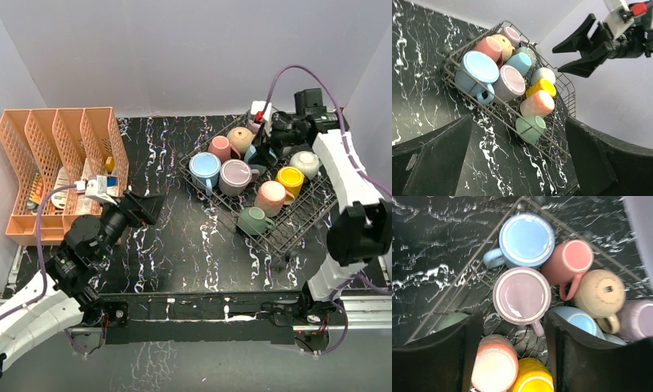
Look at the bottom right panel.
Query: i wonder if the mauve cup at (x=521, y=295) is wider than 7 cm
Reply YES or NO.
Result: YES
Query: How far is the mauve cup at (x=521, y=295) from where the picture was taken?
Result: Roughly 27.9 cm from the viewpoint.
